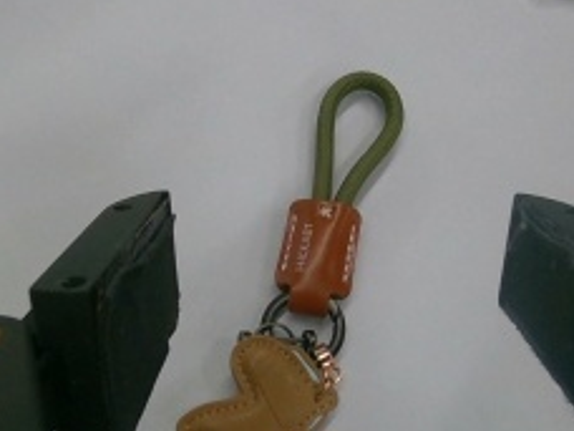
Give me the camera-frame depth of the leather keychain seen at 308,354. 17.1 cm
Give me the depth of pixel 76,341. 7.4 cm
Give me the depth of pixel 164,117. 21.1 cm
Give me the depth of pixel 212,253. 19.1 cm
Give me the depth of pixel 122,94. 21.3 cm
